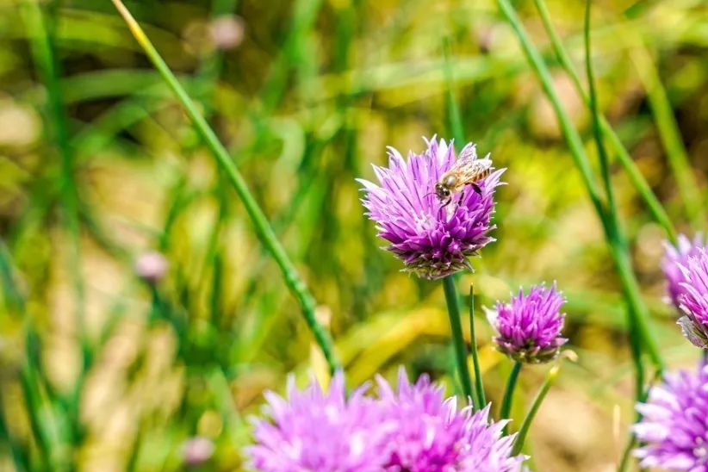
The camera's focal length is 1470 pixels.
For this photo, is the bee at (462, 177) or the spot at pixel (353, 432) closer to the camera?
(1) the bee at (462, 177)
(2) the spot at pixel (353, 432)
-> (2)
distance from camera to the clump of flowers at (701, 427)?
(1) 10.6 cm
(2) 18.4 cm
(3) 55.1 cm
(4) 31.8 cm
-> (4)
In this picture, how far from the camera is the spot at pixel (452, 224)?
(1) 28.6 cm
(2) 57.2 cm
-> (1)
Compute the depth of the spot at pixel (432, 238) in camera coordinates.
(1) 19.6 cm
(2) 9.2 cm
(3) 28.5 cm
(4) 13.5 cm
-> (3)
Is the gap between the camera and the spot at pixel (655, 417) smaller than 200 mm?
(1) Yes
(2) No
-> (2)
